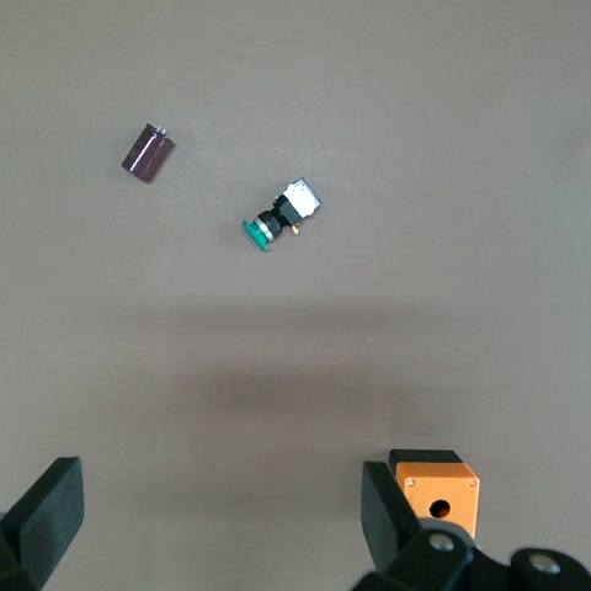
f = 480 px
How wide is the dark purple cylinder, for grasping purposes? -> 0.032 m
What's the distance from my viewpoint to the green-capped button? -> 0.490 m or so.
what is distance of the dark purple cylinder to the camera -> Maybe 0.479 m.
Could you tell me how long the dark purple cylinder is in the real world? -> It's 0.053 m long.
